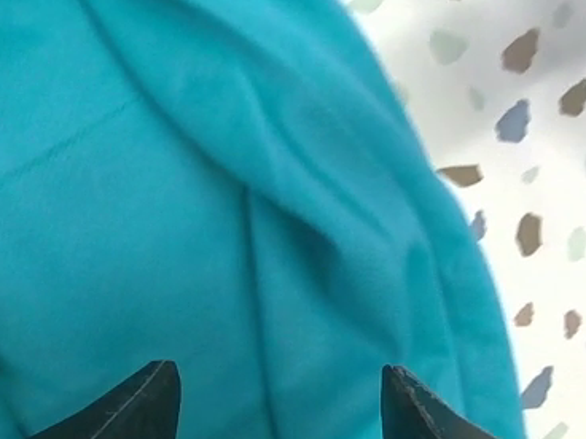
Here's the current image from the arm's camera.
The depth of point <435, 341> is 7.8 inches.
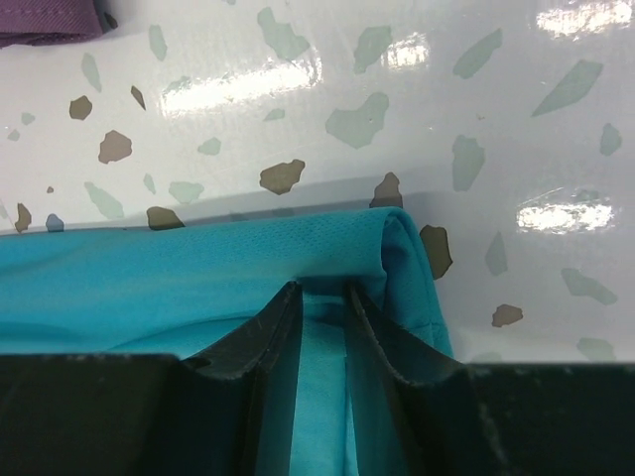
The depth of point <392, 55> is 4.6 inches.
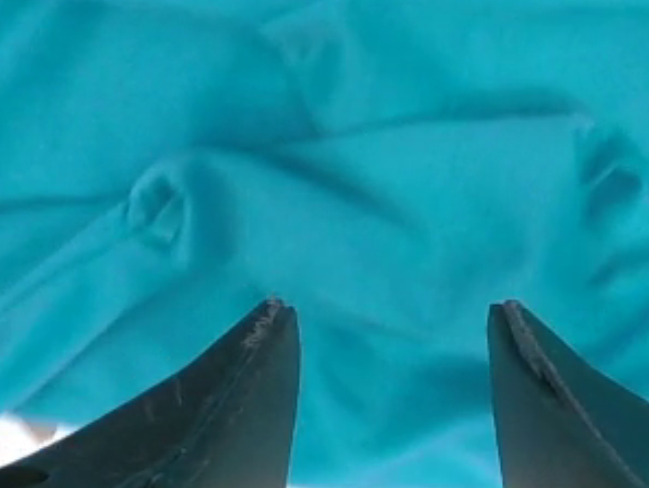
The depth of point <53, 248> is 10.2 inches.
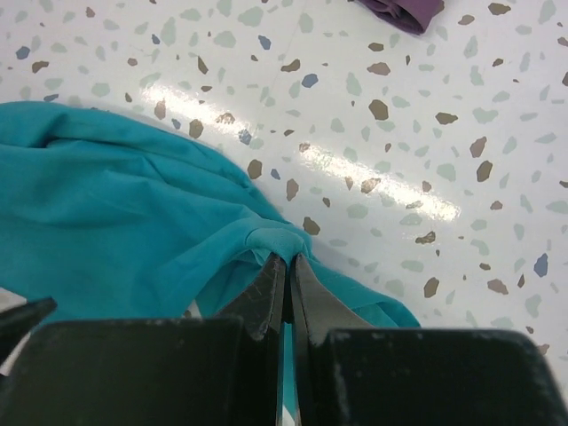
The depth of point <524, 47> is 12.3 inches.
